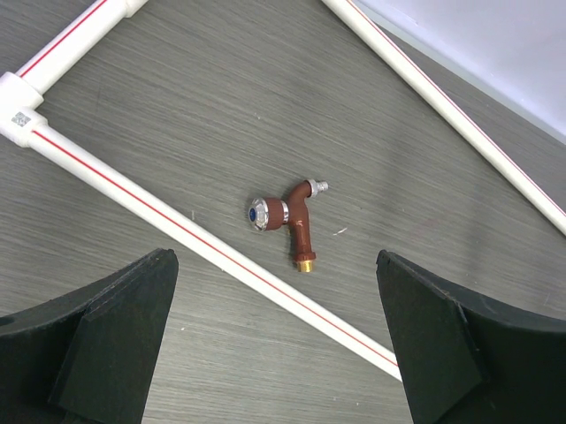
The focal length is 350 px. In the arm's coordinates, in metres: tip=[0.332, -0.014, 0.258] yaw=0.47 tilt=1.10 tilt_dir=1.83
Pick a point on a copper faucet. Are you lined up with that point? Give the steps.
Copper faucet: at (270, 212)
Where the gripper would land if lowered straight down: (188, 269)
Error right in the picture ≈ 0.078 m
Error up in the picture ≈ 0.060 m
Picture right, in the arm's axes = (cos(yaw), sin(yaw)) = (cos(0.47), sin(0.47)) = (0.892, 0.453)
Picture up, in the arm's axes = (-sin(yaw), cos(yaw)) = (-0.453, 0.892)
Move = error right * picture right + error up * picture up = 0.078 * (0.892, 0.453) + 0.060 * (-0.453, 0.892) = (0.042, 0.089) m
New position = tip + move = (0.332, -0.014) + (0.042, 0.089) = (0.374, 0.075) m
Length of the move = sqrt(0.042^2 + 0.089^2) = 0.098 m
Lined up (within 0.02 m)? 0.098 >= 0.02, so no
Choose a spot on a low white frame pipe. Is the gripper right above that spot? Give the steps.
Low white frame pipe: at (24, 127)
Where the gripper would land if lowered straight down: (188, 269)
Error right in the picture ≈ -0.151 m
Error up in the picture ≈ 0.118 m
Picture right, in the arm's axes = (cos(yaw), sin(yaw)) = (cos(0.47), sin(0.47)) = (0.892, 0.453)
Picture up, in the arm's axes = (-sin(yaw), cos(yaw)) = (-0.453, 0.892)
Move = error right * picture right + error up * picture up = -0.151 * (0.892, 0.453) + 0.118 * (-0.453, 0.892) = (-0.188, 0.037) m
New position = tip + move = (0.332, -0.014) + (-0.188, 0.037) = (0.144, 0.023) m
Length of the move = sqrt((-0.188)^2 + 0.037^2) = 0.192 m
Lined up (within 0.02 m)? 0.192 >= 0.02, so no
